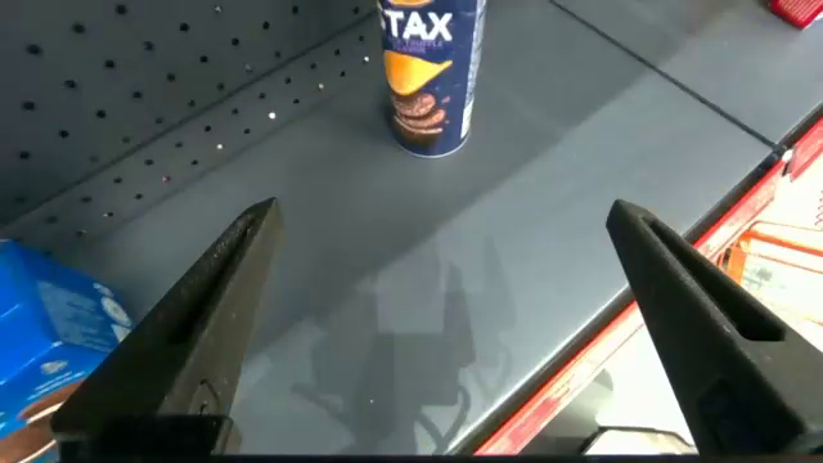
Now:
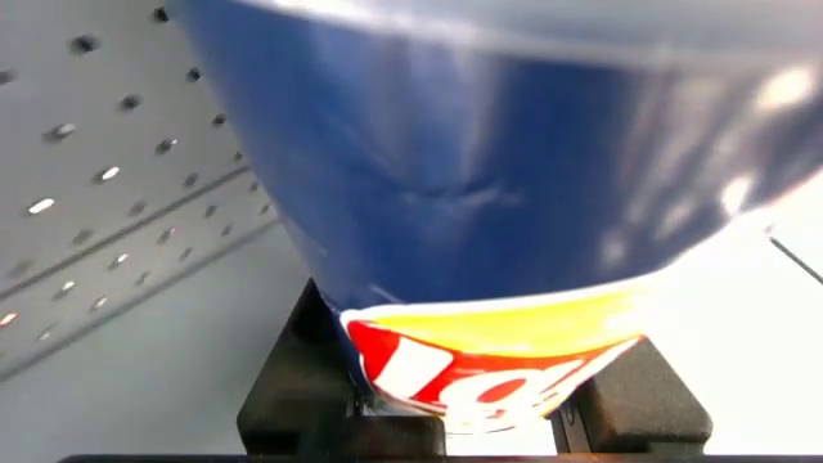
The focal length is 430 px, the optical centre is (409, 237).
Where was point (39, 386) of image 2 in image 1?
[221, 176]
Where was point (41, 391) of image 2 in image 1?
[223, 178]
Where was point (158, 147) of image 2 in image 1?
[287, 16]
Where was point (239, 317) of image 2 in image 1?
[332, 137]
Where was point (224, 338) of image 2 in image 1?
[323, 148]
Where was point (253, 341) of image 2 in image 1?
[342, 149]
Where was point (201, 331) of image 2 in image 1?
[309, 145]
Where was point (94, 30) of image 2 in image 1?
out of view
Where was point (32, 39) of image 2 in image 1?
out of view
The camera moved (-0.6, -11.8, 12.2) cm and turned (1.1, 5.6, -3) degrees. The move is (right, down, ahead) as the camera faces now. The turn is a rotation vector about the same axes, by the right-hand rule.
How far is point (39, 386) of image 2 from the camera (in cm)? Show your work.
In image 1: (221, 176)
Lens distortion: small
Without the rotation = (221, 176) rotated by (-1.1, -5.6, 3) degrees = (173, 170)
Shift in y = 170 - 386 = -216 px
Pixels from centre = 170 - 237 = -67 px
Depth = (focal length * move down - pixels from centre * move ahead) / shift = (430 * (-11.8) - (-67) * 12.2) / (-216) = (-5074 - (-817.4)) / (-216) = -4256.6 / (-216) = 19.7 cm
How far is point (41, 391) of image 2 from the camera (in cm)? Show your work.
In image 1: (223, 178)
Lens distortion: small
Without the rotation = (223, 178) rotated by (-1.1, -5.6, 3) degrees = (175, 173)
Shift in y = 173 - 391 = -218 px
Pixels from centre = 173 - 237 = -64 px
Depth = (focal length * move down - pixels from centre * move ahead) / shift = (430 * (-11.8) - (-64) * 12.2) / (-218) = (-5074 - (-780.8)) / (-218) = -4293.2 / (-218) = 19.7 cm
